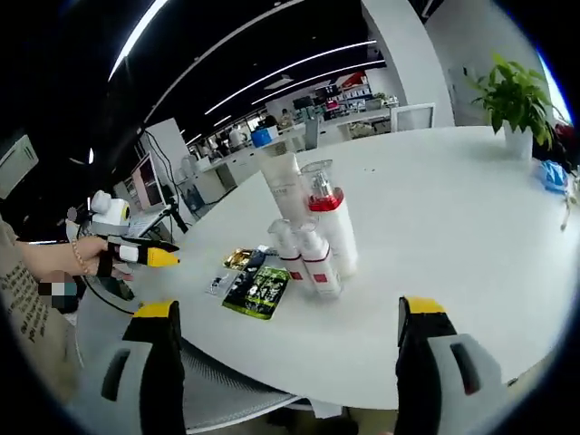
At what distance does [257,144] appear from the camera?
2883 mm

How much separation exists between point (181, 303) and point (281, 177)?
1.119ft

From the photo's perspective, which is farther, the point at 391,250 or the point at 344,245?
the point at 391,250

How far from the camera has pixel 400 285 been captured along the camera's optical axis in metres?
0.21

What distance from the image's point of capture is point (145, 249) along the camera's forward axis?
217mm

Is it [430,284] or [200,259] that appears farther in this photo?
[200,259]

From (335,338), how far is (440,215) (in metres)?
0.28

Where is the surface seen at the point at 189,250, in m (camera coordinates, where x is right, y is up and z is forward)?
(-0.316, -0.107, 0.552)

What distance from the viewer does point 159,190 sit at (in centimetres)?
63.5

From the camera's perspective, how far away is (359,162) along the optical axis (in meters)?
0.66

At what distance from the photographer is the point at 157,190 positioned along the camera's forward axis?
2.123 feet

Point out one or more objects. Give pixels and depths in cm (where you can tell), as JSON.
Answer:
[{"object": "gold sachet", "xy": [237, 258], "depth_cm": 41.3}, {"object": "black-and-green pouch", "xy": [257, 290], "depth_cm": 30.1}, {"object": "tall tube", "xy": [285, 186], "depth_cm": 23.7}, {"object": "potted plant", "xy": [517, 95]}, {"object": "white round table", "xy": [453, 208]}, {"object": "red band", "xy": [327, 202]}]

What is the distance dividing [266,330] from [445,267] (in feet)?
0.87

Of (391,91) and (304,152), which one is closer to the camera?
(304,152)

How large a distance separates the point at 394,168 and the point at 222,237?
1.850 ft

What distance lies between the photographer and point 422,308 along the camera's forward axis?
0.07m

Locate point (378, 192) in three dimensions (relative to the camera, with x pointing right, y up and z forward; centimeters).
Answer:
(22.0, 6.1, 42.7)

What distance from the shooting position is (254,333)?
23.1cm
